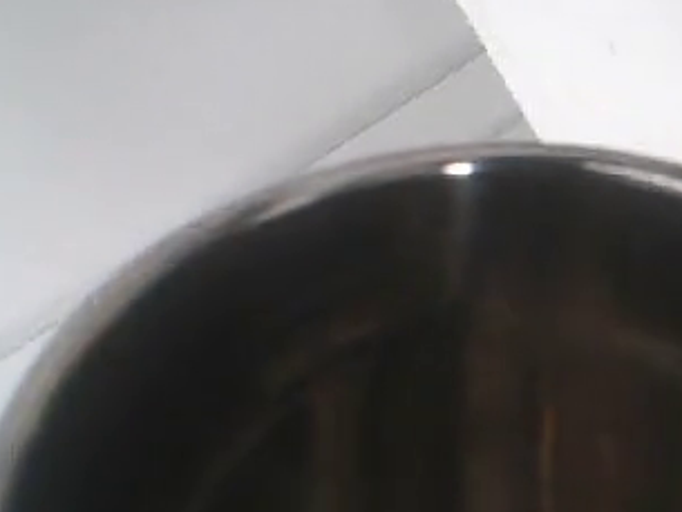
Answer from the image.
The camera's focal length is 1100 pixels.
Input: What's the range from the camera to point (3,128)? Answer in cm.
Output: 85.4 cm
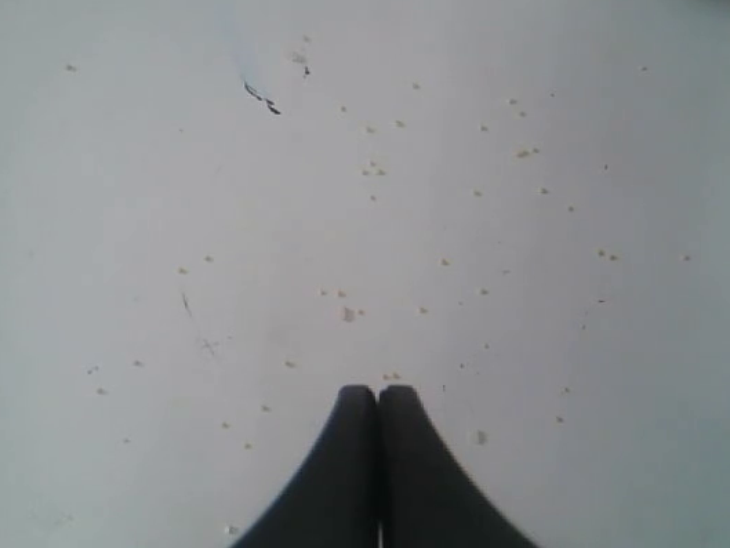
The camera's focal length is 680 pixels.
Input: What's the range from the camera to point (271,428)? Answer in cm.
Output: 22.2 cm
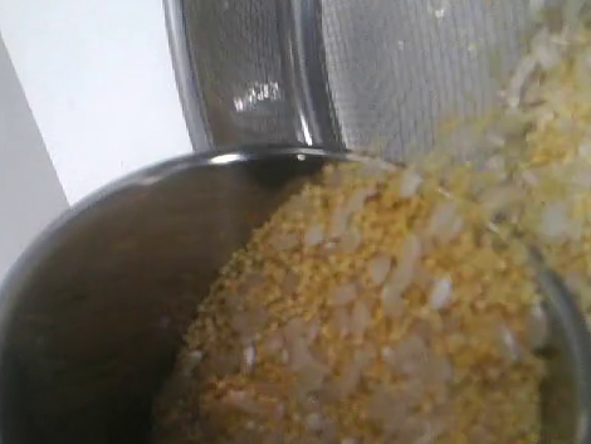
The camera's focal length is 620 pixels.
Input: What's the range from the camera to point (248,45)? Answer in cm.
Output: 17.9 cm
